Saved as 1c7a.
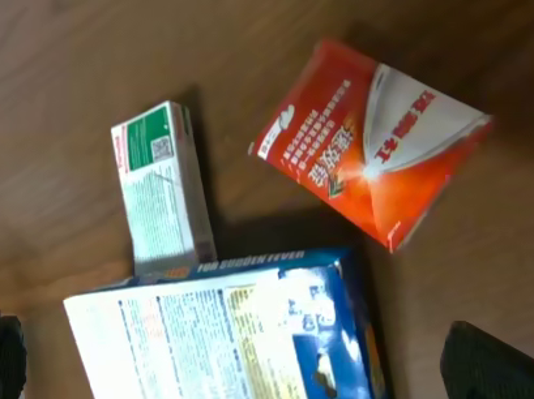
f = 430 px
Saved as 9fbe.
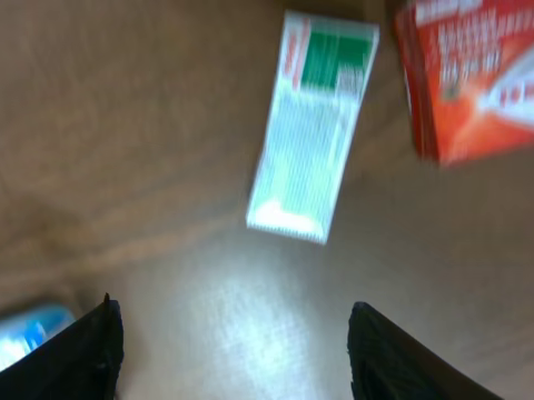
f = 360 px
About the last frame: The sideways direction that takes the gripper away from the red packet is left.
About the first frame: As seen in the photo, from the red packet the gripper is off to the left.
